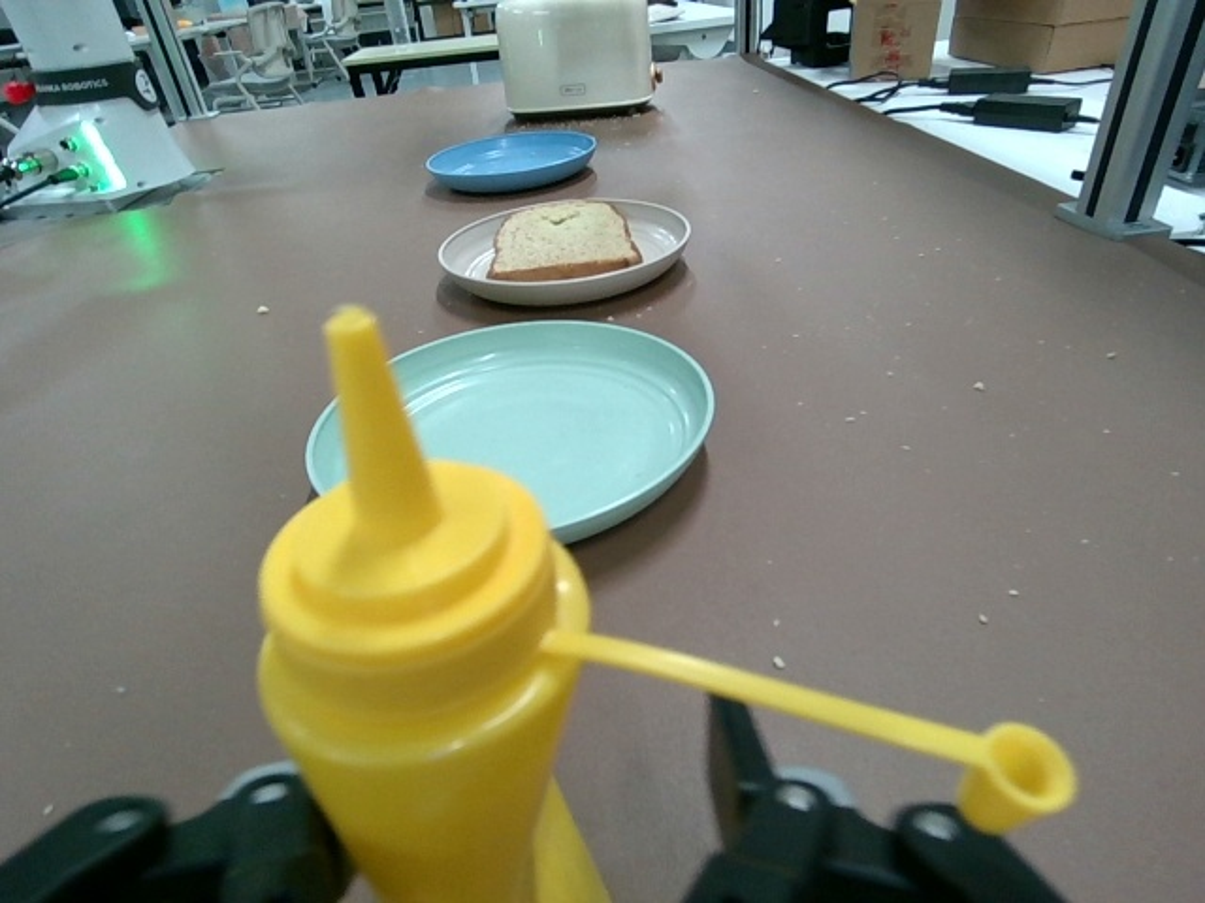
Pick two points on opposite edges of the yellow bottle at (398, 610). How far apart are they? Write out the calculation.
Physical span ≈ 4.2 cm
Opposite edges: (263, 619), (588, 598)
Span in the image = √((588 − 263)² + (619 − 598)²) = 326 px
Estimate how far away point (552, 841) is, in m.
0.20
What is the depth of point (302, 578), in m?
0.09
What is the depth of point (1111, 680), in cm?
23.5
